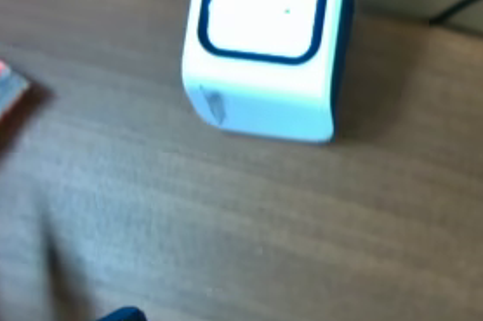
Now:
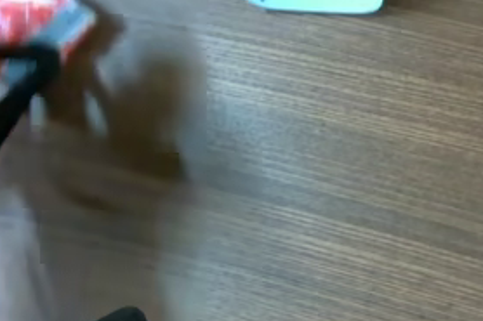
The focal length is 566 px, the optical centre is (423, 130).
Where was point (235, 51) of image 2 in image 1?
[188, 168]
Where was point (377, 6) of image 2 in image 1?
[327, 136]
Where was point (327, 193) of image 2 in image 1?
[263, 315]
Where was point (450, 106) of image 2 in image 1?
[389, 236]
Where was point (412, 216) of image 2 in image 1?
out of view
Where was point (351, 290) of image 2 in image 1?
out of view
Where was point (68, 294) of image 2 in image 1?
out of view
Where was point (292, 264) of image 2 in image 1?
out of view
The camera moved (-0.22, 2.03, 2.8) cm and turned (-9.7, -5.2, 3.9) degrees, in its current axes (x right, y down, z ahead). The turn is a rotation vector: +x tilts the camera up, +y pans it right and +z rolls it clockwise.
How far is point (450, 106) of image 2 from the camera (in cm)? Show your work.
Same point in image 1: (389, 236)
Lens distortion: small
With the camera's turn undone = (389, 236) rotated by (9.7, 5.2, -3.9) degrees = (445, 139)
Shift in y = 139 - 106 = 33 px
Pixels from centre = 139 - 130 = 9 px
Depth = (focal length * move down - pixels from centre * move ahead) / shift = (566 * 2.03 - 9 * 2.8) / 33 = (1148.98 - 25.2) / 33 = 1123.78 / 33 = 34.1 cm
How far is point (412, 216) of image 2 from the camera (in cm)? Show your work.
Same point in image 1: out of view, so can't triangulate
Estimated depth: about 31.8 cm
